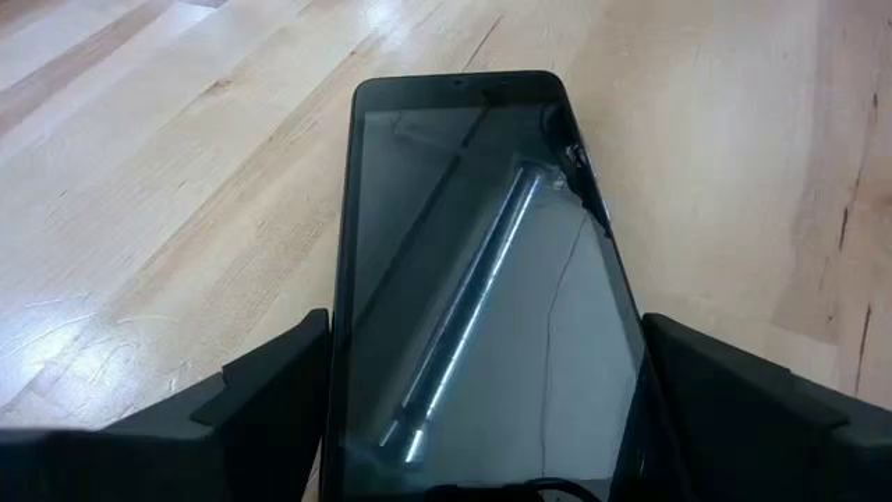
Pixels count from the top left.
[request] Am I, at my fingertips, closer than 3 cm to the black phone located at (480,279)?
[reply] Yes.
